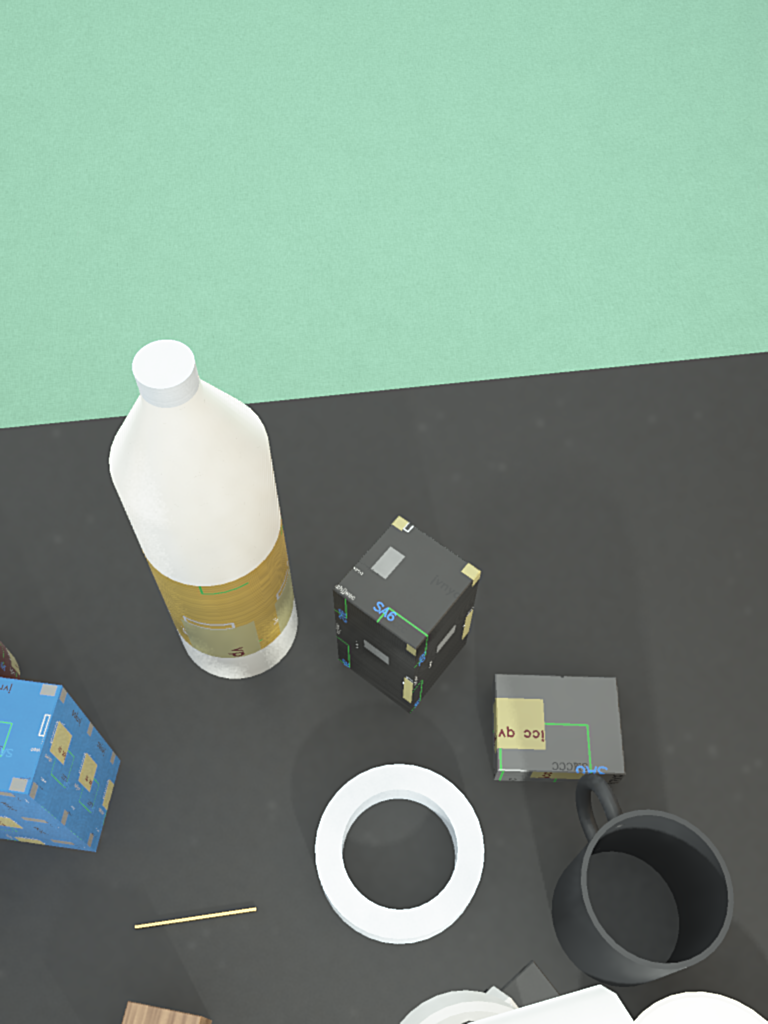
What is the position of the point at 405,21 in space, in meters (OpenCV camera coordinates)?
(0.048, -1.099, 2.215)

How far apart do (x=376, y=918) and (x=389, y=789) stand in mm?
81

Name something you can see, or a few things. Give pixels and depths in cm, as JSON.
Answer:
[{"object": "box", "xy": [404, 612], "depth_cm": 62.2}]

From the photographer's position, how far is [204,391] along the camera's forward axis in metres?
0.505

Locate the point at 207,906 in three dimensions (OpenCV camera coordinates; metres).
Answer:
(-0.116, 0.259, 0.648)

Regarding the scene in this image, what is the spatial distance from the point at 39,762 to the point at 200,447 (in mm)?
200

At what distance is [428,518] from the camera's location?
79.7 cm

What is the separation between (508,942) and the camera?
2.094ft

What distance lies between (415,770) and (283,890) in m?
0.117

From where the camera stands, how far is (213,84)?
2.100 meters

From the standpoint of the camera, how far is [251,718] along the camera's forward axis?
0.712 m

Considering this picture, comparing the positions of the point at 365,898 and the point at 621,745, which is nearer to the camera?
the point at 365,898

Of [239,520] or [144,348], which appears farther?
[239,520]

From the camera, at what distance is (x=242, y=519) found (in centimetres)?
54.7

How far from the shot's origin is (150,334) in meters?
1.754

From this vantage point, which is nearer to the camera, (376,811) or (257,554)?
(257,554)

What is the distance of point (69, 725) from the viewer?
0.585 m

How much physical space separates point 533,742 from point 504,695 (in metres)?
0.038
